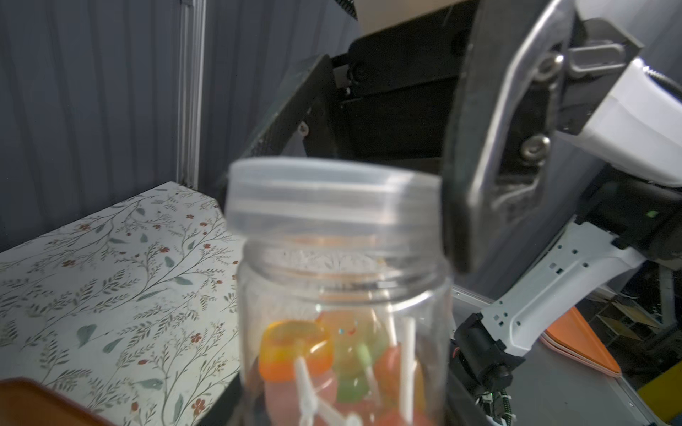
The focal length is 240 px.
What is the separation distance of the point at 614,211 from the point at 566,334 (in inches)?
21.81

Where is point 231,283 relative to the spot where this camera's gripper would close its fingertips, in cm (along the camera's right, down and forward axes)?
(-21.2, 7.8, 36.6)

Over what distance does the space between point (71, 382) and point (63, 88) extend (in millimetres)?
403

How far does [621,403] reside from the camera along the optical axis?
55.3 cm

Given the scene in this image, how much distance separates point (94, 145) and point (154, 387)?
1.397 feet

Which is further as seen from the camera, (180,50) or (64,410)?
(180,50)

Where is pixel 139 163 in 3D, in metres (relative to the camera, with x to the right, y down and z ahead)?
(-0.469, -0.107, 0.557)

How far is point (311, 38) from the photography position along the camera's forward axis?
1.737 feet

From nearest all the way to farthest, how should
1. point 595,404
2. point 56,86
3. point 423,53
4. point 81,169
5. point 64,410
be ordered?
point 423,53 → point 64,410 → point 56,86 → point 81,169 → point 595,404

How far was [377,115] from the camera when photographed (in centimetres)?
10.3

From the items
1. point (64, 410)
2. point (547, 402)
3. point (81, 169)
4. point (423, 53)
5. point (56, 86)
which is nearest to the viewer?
point (423, 53)

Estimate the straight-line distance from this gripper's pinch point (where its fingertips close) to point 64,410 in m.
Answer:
0.369

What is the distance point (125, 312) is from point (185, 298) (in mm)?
75

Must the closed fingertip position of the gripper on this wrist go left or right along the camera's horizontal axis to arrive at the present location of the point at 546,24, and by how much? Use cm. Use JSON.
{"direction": "right", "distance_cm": 4.4}

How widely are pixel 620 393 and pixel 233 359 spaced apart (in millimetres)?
893

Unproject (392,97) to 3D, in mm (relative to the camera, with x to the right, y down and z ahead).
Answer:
(21, -43, 96)

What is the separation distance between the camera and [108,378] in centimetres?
29.3

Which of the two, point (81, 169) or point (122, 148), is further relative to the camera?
point (122, 148)

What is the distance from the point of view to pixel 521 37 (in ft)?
0.162

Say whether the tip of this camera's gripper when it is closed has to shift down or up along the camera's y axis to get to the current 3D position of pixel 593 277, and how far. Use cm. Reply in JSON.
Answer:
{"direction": "down", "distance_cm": 2.5}

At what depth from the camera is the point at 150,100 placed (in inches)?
20.72

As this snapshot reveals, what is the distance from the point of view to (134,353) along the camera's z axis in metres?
0.321

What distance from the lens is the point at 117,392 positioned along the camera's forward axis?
28.5 centimetres

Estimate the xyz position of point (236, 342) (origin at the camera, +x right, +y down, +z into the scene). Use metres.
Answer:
(-0.165, 0.192, 0.376)

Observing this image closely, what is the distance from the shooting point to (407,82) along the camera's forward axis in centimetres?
9.0

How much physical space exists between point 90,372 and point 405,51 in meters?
0.455
